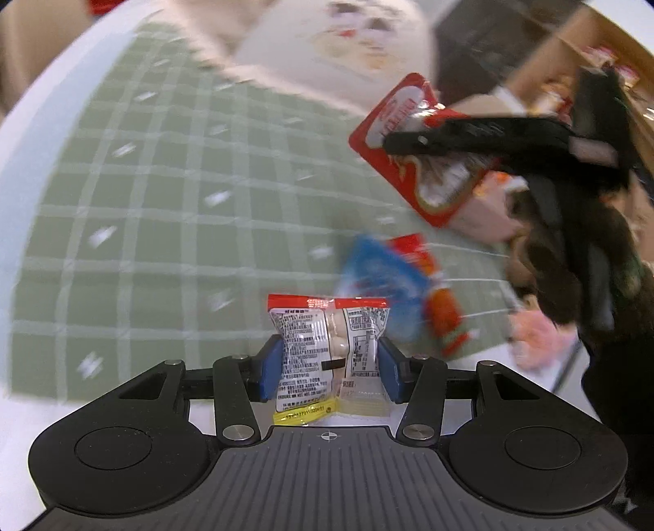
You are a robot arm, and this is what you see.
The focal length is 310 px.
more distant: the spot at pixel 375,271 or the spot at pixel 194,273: The spot at pixel 375,271.
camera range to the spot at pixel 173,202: 9 in.
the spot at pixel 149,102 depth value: 10 in.
